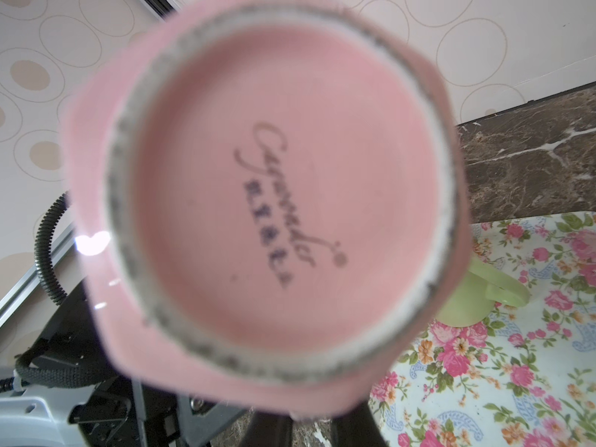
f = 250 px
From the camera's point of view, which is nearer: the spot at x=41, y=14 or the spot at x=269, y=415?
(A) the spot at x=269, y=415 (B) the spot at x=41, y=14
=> (A) the spot at x=269, y=415
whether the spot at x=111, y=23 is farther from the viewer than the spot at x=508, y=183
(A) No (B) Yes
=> (B) Yes
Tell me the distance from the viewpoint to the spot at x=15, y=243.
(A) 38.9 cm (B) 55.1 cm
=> (B) 55.1 cm
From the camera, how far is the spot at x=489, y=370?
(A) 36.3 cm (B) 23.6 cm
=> (B) 23.6 cm
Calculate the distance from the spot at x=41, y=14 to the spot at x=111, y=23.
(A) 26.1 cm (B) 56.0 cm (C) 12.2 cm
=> (C) 12.2 cm
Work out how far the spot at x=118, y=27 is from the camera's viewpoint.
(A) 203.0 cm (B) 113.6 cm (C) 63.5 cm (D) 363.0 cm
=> (C) 63.5 cm
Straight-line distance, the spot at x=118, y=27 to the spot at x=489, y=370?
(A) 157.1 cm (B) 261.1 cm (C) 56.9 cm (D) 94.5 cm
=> (D) 94.5 cm
